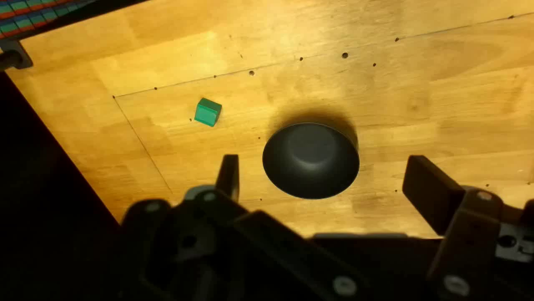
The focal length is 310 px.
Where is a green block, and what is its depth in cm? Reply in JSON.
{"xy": [208, 108], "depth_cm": 58.5}
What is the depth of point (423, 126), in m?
0.53
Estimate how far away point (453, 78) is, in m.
0.48
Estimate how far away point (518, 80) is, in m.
0.47
